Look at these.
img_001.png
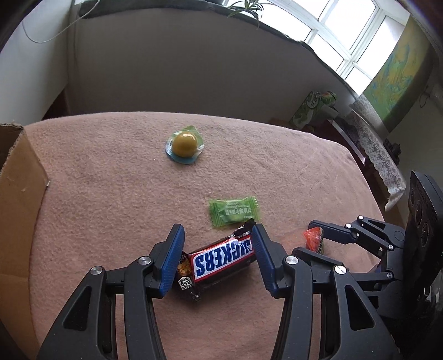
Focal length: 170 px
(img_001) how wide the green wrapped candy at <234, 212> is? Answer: 2.2 cm
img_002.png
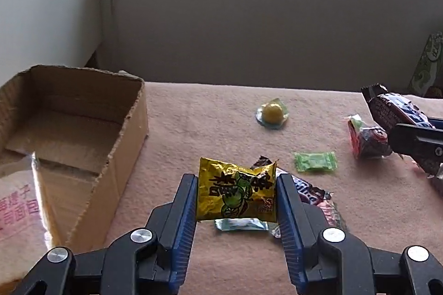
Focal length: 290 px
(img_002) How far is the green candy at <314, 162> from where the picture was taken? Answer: 29.1 cm
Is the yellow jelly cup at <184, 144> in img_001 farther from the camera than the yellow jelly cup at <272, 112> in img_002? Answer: no
